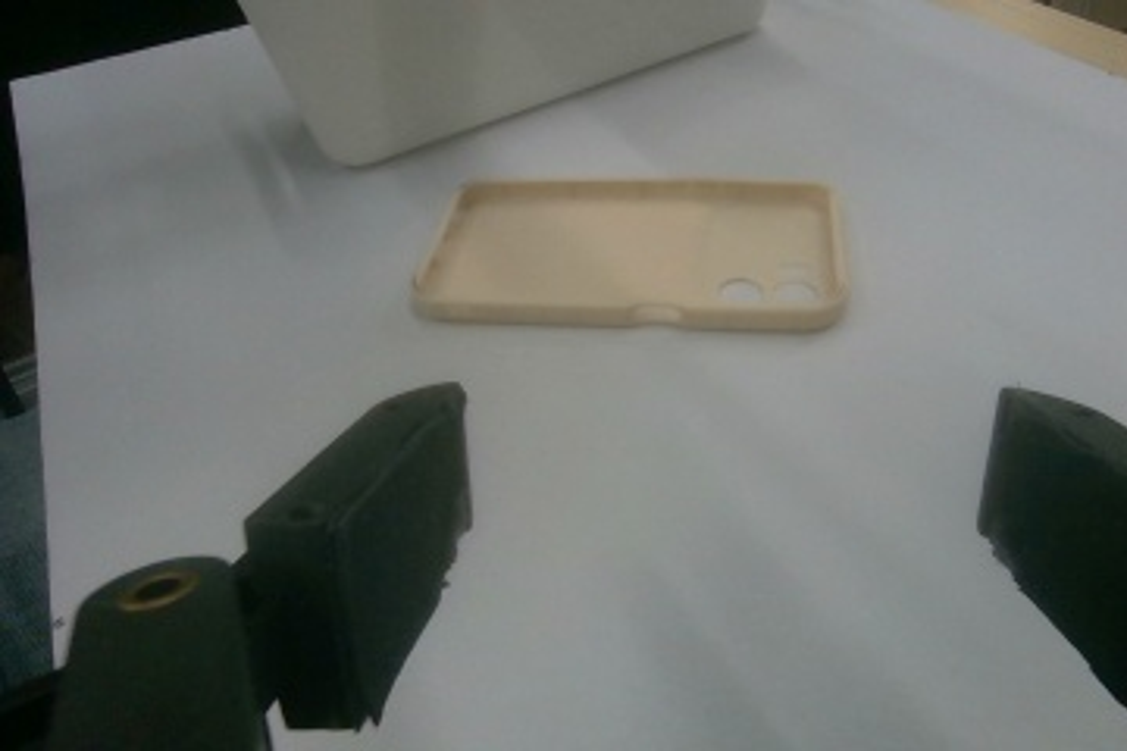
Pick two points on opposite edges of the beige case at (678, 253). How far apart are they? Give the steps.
Physical size ≈ 17.1 cm
Opposite edges: (434, 247), (844, 258)
Size in pixels = √((844 − 434)² + (258 − 247)²) = 410 px
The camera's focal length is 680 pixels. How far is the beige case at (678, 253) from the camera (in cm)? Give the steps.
Depth = focal length × physical size ÷ size in pixels = 680 × 17.1 ÷ 410 = 28.4 cm
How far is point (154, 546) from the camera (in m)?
0.209
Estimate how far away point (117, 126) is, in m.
0.378
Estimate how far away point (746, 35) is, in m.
0.407
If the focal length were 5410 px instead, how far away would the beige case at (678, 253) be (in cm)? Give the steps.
Depth = focal length × physical size ÷ size in pixels = 5410 × 17.1 ÷ 410 = 225.6 cm
